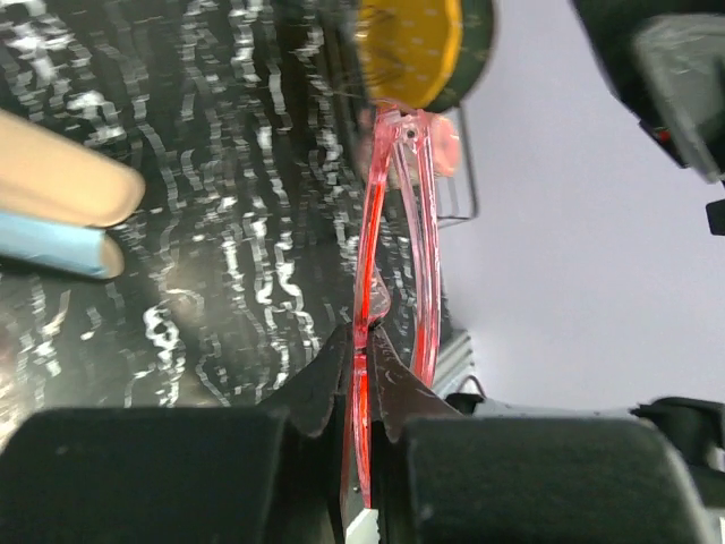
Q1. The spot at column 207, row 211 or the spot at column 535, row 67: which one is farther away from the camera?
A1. The spot at column 535, row 67.

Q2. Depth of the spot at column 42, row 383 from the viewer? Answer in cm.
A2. 33.1 cm.

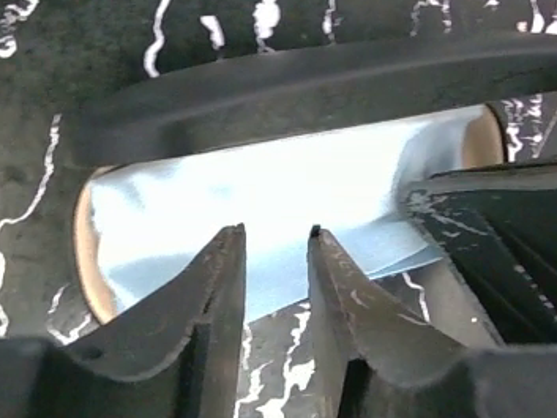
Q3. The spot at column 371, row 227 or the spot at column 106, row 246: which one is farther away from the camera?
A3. The spot at column 371, row 227.

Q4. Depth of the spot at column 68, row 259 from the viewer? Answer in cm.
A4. 19.7 cm.

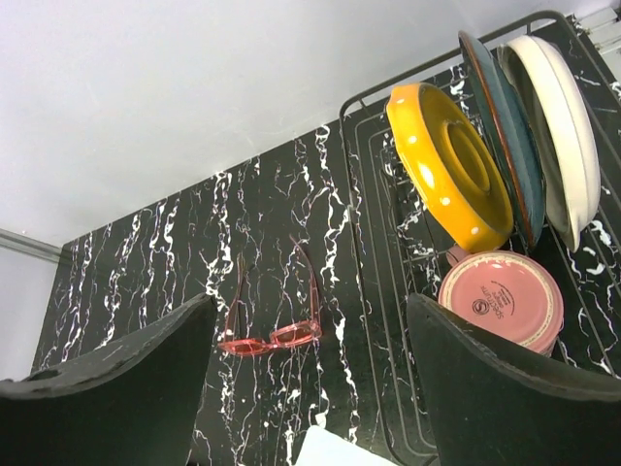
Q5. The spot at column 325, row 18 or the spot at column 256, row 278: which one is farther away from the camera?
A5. The spot at column 256, row 278.

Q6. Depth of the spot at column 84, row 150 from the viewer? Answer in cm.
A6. 68.5 cm.

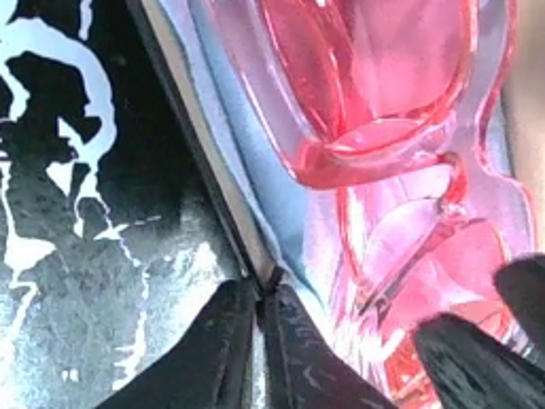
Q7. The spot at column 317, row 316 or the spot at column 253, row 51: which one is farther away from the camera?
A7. The spot at column 317, row 316.

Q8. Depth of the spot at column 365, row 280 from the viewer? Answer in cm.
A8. 14.7 cm.

